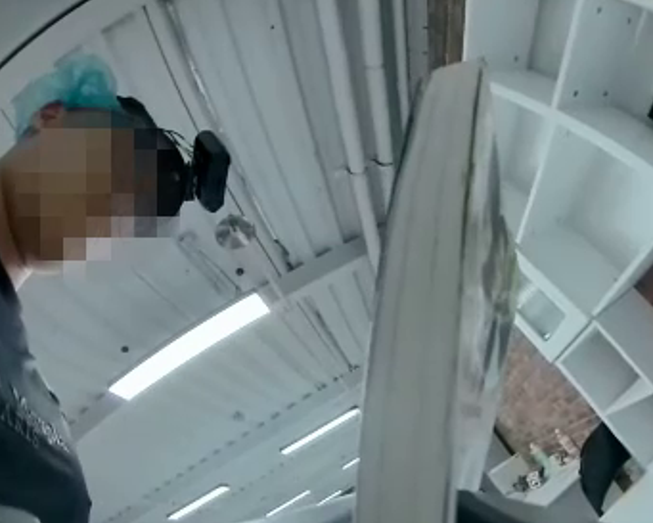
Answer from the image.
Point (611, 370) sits 0.6 m from the camera.
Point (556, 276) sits 0.6 m from the camera.
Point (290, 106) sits 1.6 m from the camera.
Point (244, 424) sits 3.3 m from the camera.
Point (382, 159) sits 1.5 m from the camera.
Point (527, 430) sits 1.5 m from the camera.
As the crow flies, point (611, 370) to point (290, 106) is 1.9 m.
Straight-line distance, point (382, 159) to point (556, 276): 1.1 m.
